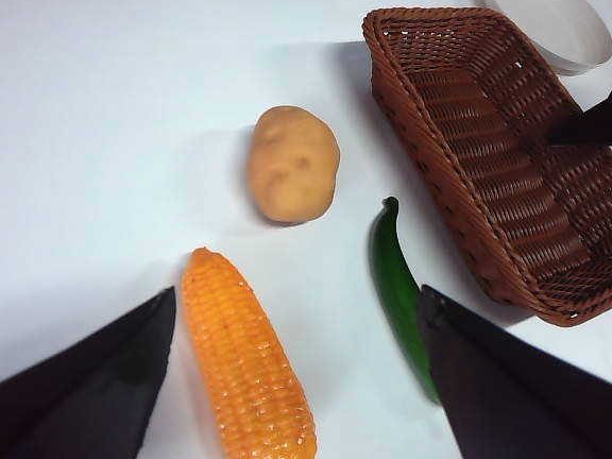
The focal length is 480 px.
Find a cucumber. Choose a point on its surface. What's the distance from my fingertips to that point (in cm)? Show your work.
Where the fingertips would meet: pixel (296, 303), depth: about 13.3 cm
Cucumber: pixel (401, 294), depth: about 33.0 cm
Forward = object depth - fingertip depth = 33.0 - 13.3 = 19.7 cm
Right of the fingertips: about 7.1 cm
Down from the fingertips: about 3.4 cm
Total distance = sqrt(forward^2 + right^2 + down^2) = sqrt(19.7^2 + 7.1^2 + 3.4^2) = 21.2 cm
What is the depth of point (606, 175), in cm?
40.8
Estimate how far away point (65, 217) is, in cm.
30.4
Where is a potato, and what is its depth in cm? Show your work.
Position in the image: (291, 163)
Edge pixels: (284, 225), (300, 108)
Span in pixels = sqrt((300 - 284)^2 + (225 - 108)^2) = 118 px
Actual span: about 8.2 cm
Depth = focal length * actual span / span in pixels = 480 * 8.2 / 118 = 33.4 cm
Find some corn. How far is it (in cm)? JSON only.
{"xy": [248, 358], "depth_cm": 24.1}
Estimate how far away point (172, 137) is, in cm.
36.0
